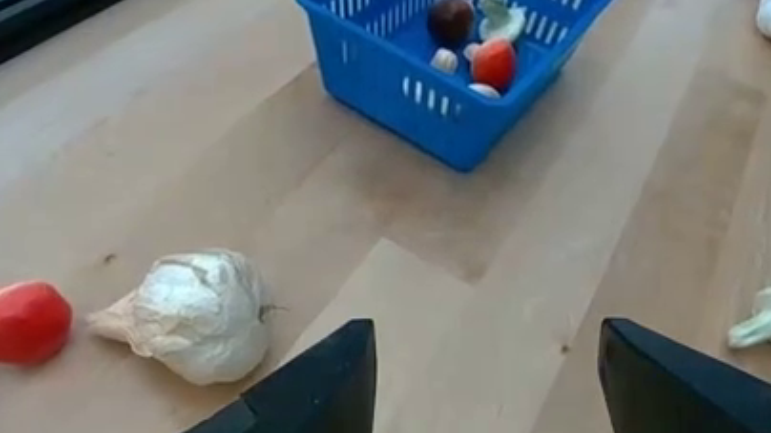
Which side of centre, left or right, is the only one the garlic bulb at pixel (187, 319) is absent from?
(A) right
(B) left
(A)
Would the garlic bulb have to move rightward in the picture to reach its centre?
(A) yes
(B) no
(A)
